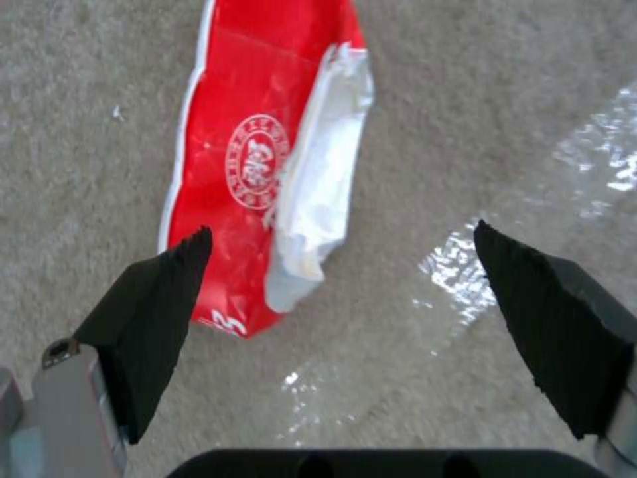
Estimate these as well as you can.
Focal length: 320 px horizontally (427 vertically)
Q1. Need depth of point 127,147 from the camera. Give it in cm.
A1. about 18.9 centimetres

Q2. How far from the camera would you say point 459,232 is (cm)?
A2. about 18.7 centimetres

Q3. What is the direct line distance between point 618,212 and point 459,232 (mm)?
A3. about 90 millimetres

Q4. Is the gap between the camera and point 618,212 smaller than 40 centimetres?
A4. yes

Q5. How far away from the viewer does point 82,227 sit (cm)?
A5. about 19.2 centimetres

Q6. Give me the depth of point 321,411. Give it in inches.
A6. about 7.6 inches

